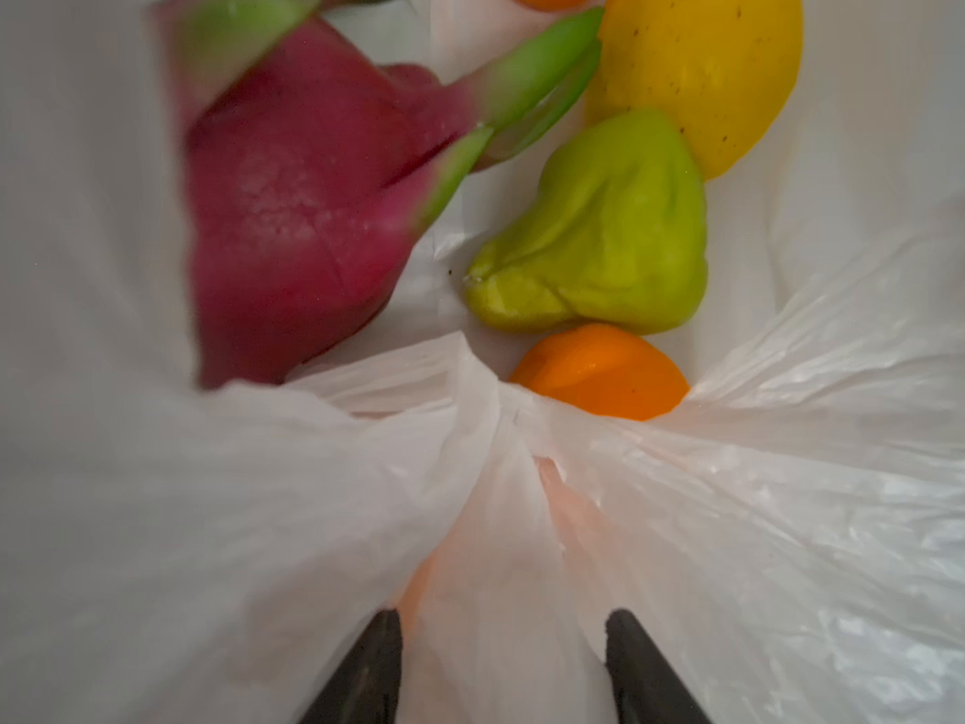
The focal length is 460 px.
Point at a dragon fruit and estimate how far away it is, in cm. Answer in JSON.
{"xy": [294, 212], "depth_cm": 10.3}
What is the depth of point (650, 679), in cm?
7.3
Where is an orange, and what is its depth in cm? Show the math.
Position in the image: (601, 376)
Opposite edges: (589, 412), (619, 329)
Size in pixels = sqrt((619 - 589)**2 + (412 - 329)**2) = 88 px
Physical size ~ 2.8 cm
Distance = focal length * physical size / size in pixels = 460 * 2.8 / 88 = 14.6 cm
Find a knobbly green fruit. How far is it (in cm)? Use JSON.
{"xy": [601, 240], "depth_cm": 13.7}
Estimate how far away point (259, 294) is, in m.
0.10
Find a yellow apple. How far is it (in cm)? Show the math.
Position in the image: (707, 64)
Opposite edges: (600, 46), (794, 88)
Size in pixels = sqrt((794 - 600)**2 + (88 - 46)**2) = 198 px
Physical size ~ 7.0 cm
Distance = focal length * physical size / size in pixels = 460 * 7.0 / 198 = 16.3 cm
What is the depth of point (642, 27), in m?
0.15
